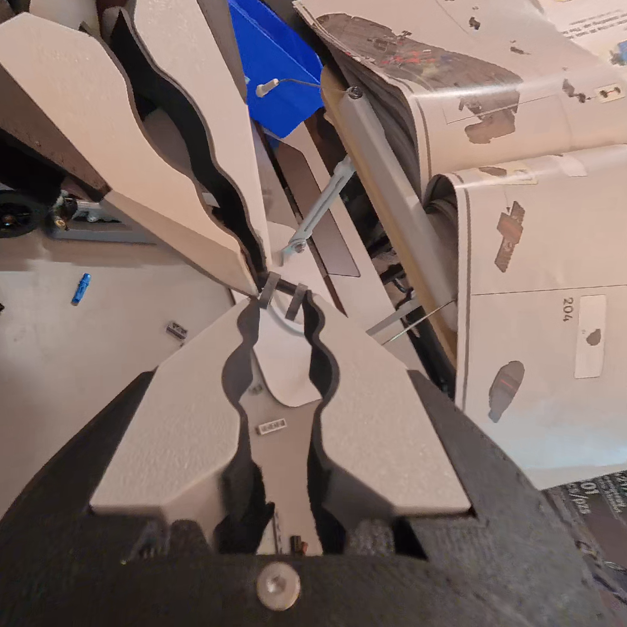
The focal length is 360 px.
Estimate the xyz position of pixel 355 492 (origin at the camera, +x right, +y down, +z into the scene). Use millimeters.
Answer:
(8, 33, 67)

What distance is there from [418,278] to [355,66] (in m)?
0.17

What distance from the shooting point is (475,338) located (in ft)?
0.79

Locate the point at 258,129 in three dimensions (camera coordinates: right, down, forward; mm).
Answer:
(-88, -283, 575)

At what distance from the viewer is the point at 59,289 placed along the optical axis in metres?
0.23

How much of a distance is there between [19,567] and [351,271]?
0.55 m

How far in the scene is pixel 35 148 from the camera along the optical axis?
0.09 metres

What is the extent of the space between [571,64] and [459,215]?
0.20 m

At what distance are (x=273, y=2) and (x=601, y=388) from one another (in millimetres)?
442

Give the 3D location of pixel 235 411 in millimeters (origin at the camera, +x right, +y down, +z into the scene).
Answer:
(-18, 22, 80)

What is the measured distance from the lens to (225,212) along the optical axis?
0.14 meters

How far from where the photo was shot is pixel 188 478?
0.06m

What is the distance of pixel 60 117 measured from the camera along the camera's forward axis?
0.304 feet

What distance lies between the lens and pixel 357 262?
0.61 metres

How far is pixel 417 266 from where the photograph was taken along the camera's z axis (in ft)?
0.92

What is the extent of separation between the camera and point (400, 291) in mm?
2735

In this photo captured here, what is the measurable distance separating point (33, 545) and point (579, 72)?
42.2cm

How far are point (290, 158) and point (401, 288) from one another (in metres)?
2.23
